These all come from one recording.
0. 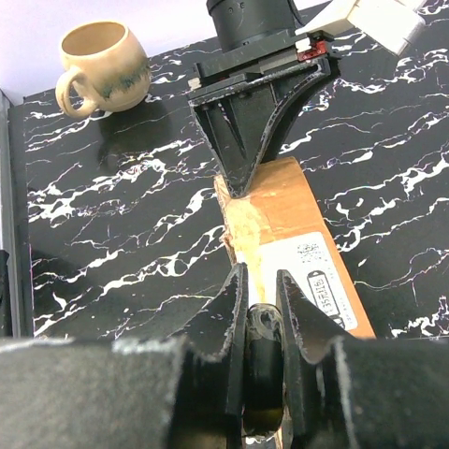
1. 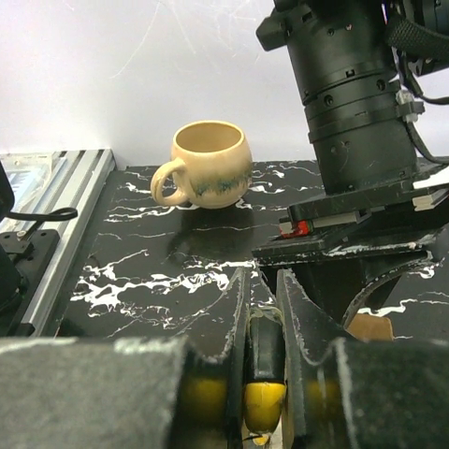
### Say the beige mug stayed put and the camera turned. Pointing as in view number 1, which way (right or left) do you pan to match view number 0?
Right.

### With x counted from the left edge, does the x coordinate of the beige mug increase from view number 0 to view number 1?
Yes.

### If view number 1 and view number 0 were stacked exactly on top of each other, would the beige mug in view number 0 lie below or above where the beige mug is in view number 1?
Above.

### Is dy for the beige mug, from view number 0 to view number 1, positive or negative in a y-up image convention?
Negative.

